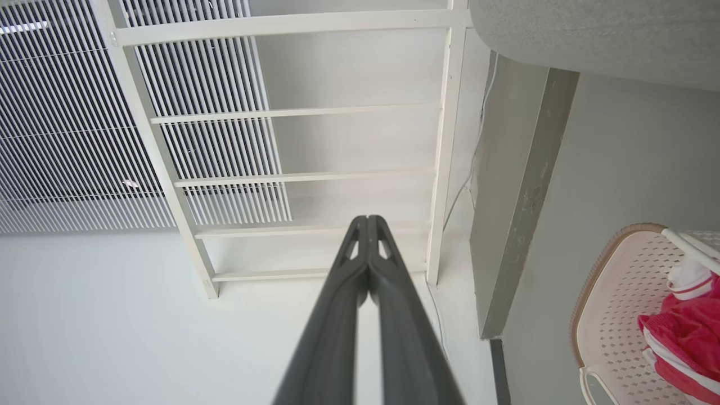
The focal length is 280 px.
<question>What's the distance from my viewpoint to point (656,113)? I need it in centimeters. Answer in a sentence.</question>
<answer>From where the picture was taken, point (656,113) is about 42.4 centimeters away.</answer>
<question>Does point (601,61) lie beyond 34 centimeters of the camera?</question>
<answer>nope</answer>
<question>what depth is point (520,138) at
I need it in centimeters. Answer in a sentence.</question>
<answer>From where the picture was taken, point (520,138) is about 70.9 centimeters away.</answer>
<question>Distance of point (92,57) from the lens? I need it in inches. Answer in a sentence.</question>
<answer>From the viewpoint of this photo, point (92,57) is 30.7 inches away.</answer>
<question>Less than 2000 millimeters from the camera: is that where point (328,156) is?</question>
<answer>yep</answer>
